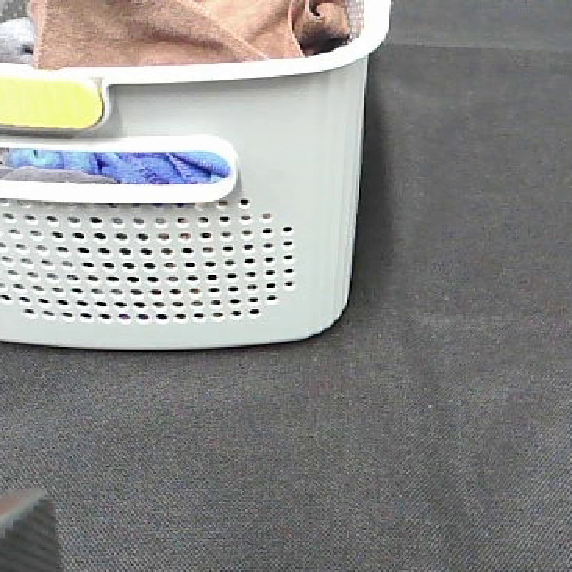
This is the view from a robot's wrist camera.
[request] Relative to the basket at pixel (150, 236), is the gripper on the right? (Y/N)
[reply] Y.
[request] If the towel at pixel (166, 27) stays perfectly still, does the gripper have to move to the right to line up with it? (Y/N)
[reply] N.
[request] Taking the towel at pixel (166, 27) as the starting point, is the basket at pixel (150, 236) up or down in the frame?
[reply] Down.
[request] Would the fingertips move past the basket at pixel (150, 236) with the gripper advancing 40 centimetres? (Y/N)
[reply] Y.
